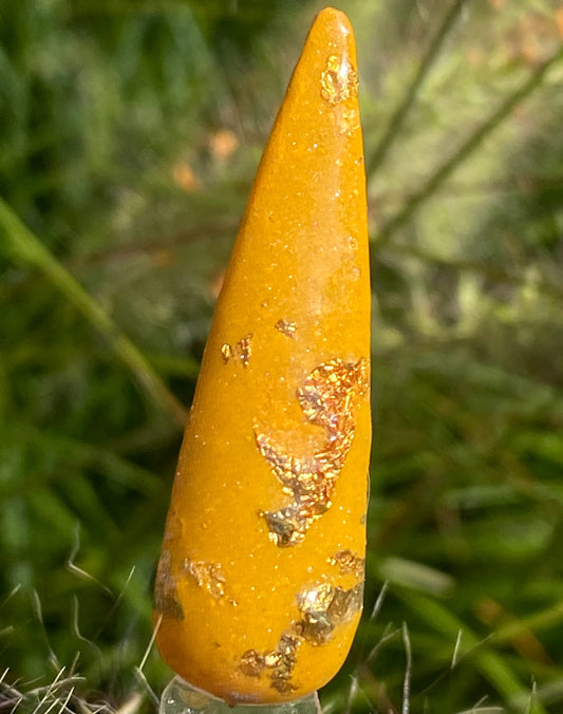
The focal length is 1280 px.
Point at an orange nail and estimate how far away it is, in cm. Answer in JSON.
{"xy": [281, 415], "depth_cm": 5.8}
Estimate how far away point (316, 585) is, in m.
0.06
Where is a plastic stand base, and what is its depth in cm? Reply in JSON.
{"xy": [212, 706], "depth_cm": 6.1}
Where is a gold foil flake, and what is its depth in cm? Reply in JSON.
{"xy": [326, 461], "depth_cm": 5.8}
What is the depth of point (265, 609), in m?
0.06
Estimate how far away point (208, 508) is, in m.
0.06
